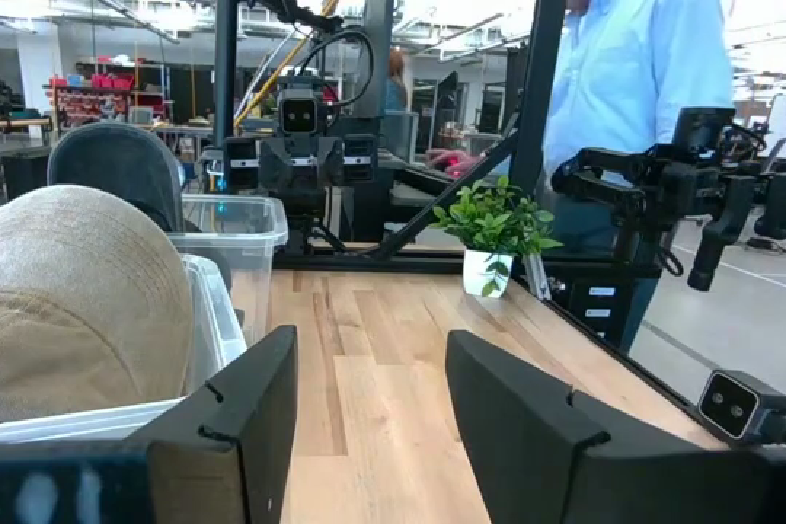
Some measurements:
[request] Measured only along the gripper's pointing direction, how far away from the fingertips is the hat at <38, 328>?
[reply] About 7.7 centimetres.
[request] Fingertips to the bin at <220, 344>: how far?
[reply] About 15.8 centimetres.
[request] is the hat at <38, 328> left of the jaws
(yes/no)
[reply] Yes.
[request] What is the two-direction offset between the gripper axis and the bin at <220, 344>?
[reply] Left by 7.1 centimetres, then down by 6.8 centimetres.
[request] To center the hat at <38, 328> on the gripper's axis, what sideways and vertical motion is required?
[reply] Left by 13.4 centimetres, then down by 3.5 centimetres.
